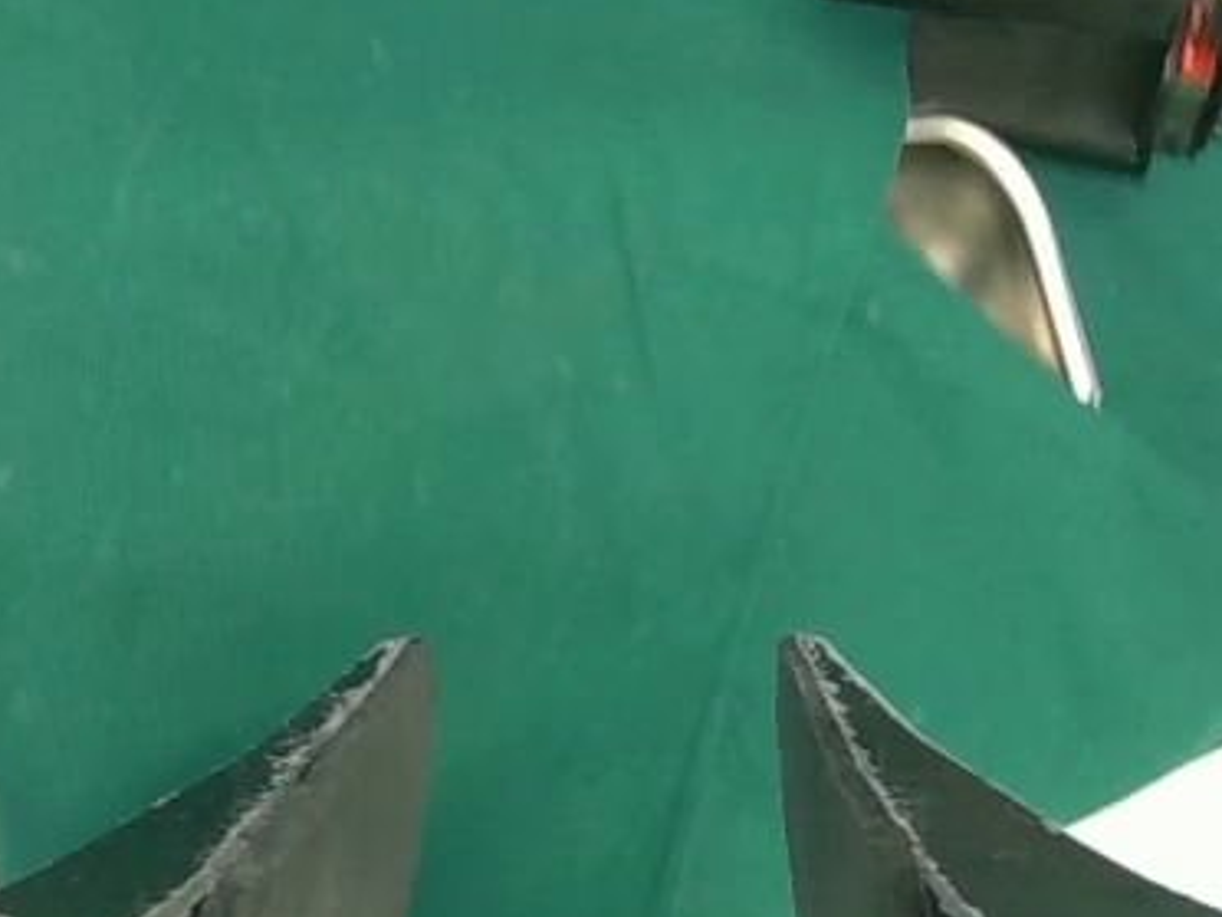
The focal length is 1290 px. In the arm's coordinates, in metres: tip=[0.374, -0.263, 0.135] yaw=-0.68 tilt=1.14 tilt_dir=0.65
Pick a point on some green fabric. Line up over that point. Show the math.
Green fabric: at (297, 139)
Going straight down, the gripper lands at: (341, 696)
Error right in the image ~ -0.018 m
Error up in the image ~ 0.113 m
Image right, in the arm's axes = (cos(yaw), sin(yaw)) = (cos(-0.68), sin(-0.68)) = (0.778, -0.629)
Image up, in the arm's axes = (-sin(yaw), cos(yaw)) = (0.629, 0.778)
Move = error right * image right + error up * image up = -0.018 * (0.778, -0.629) + 0.113 * (0.629, 0.778) = (0.057, 0.099) m
New position = tip + move = (0.374, -0.263) + (0.057, 0.099) = (0.431, -0.164) m
Distance to move = sqrt(0.057**2 + 0.099**2) = 0.114 m
Lined up already (within 0.02 m)? 0.114 >= 0.02, so no
